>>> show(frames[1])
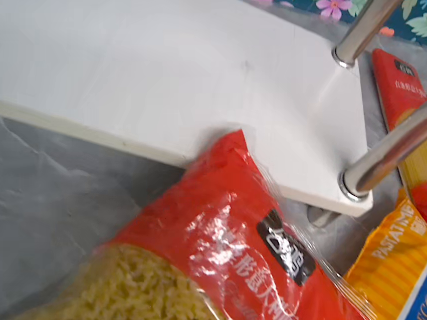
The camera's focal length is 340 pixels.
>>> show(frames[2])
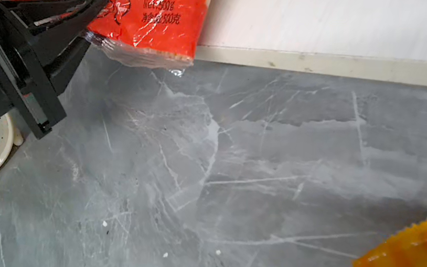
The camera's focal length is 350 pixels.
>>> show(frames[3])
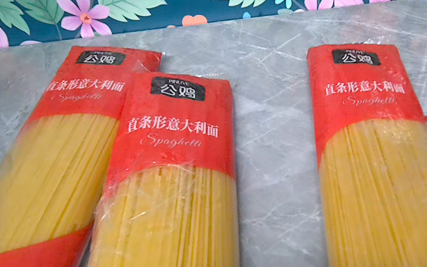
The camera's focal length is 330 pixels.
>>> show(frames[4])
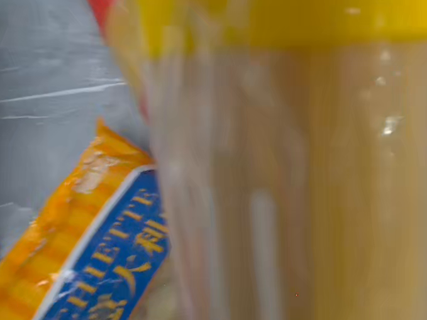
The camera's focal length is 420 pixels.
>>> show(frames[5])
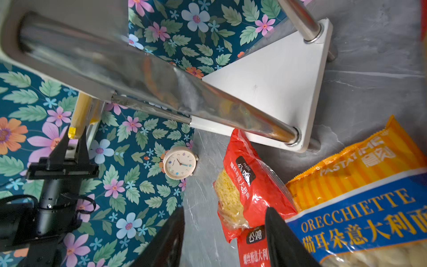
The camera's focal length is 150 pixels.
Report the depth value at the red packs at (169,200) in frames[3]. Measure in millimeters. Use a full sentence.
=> The red packs at (169,200) in frames[3] appears at a camera distance of 199 mm.
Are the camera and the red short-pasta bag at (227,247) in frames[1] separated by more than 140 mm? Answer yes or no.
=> yes
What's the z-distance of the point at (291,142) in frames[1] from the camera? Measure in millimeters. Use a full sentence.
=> The point at (291,142) in frames[1] sits 280 mm from the camera.
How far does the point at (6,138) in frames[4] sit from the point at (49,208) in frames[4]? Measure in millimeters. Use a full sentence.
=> The segment joining the point at (49,208) in frames[4] and the point at (6,138) in frames[4] has a length of 107 mm.
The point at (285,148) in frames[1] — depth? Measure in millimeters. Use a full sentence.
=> From where the picture was taken, the point at (285,148) in frames[1] is about 276 mm away.
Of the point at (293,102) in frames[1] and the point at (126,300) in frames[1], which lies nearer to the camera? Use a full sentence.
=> When the point at (293,102) in frames[1] and the point at (126,300) in frames[1] are compared by distance to the camera, the closer is the point at (126,300) in frames[1].
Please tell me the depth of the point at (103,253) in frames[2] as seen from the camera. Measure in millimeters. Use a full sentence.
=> Looking through the camera, the point at (103,253) in frames[2] is about 269 mm away.
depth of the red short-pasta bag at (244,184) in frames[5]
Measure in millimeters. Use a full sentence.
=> The distance from the camera to the red short-pasta bag at (244,184) in frames[5] is 280 mm.
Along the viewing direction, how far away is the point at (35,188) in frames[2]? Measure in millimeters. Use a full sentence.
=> Along the camera's viewing axis, the point at (35,188) in frames[2] is 355 mm out.
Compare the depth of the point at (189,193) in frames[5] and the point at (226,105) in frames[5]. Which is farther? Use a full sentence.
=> Between the point at (189,193) in frames[5] and the point at (226,105) in frames[5], the more distant from the lens is the point at (189,193) in frames[5].
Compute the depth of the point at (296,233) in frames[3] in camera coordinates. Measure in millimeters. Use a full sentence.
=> The distance between the camera and the point at (296,233) in frames[3] comes out to 198 mm.
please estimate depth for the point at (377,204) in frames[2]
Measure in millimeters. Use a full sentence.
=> The estimated depth of the point at (377,204) in frames[2] from the camera is 204 mm.
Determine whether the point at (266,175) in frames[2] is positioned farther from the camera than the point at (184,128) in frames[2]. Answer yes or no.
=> no
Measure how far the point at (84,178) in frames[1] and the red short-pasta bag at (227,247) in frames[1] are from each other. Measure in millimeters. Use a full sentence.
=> Measured point to point, the point at (84,178) in frames[1] and the red short-pasta bag at (227,247) in frames[1] are 143 mm apart.
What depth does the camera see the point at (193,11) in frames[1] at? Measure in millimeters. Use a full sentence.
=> The range from the camera to the point at (193,11) in frames[1] is 329 mm.
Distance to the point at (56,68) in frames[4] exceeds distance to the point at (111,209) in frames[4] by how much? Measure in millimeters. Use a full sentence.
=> The camera's distance to the point at (56,68) in frames[4] is greater than its distance to the point at (111,209) in frames[4] by 137 mm.
